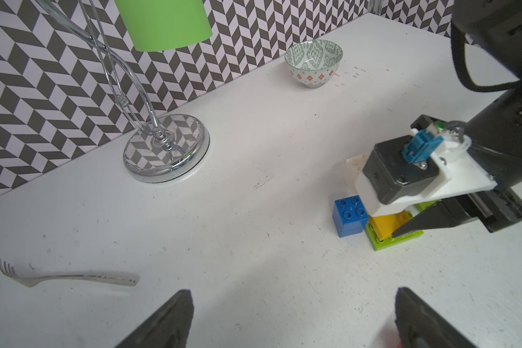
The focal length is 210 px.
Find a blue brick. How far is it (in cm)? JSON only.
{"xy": [350, 217], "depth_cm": 24.2}
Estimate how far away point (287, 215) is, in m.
0.287
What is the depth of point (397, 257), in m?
0.248
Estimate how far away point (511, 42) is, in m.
0.120
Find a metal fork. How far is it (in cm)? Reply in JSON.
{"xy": [127, 282], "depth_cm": 25.3}
